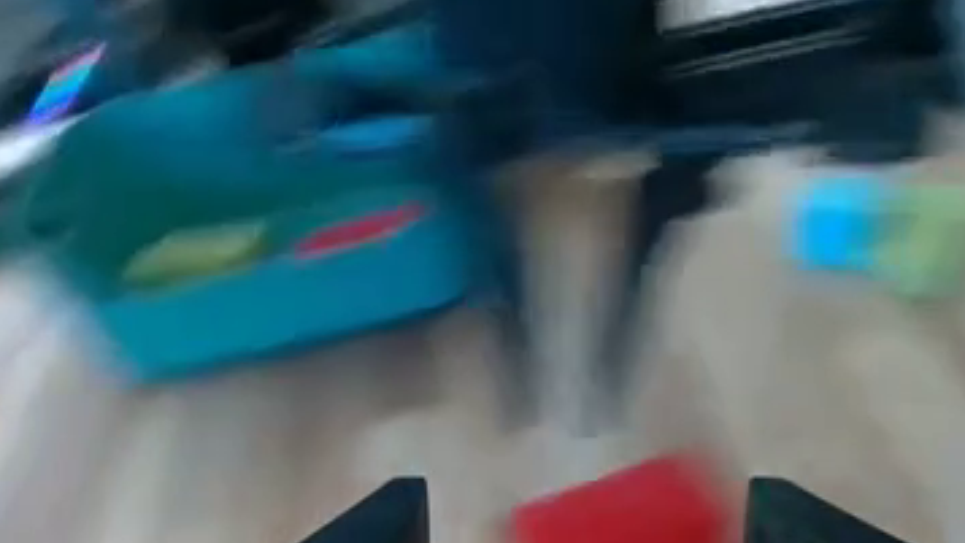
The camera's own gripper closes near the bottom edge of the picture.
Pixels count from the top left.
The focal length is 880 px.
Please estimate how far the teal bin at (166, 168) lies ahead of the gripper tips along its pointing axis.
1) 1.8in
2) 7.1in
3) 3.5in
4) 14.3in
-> 4
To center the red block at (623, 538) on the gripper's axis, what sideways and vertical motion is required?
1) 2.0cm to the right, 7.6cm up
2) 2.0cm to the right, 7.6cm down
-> 2
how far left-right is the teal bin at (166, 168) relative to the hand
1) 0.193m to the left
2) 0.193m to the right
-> 1
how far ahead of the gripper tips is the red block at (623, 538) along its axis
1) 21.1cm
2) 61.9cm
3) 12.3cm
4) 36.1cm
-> 3
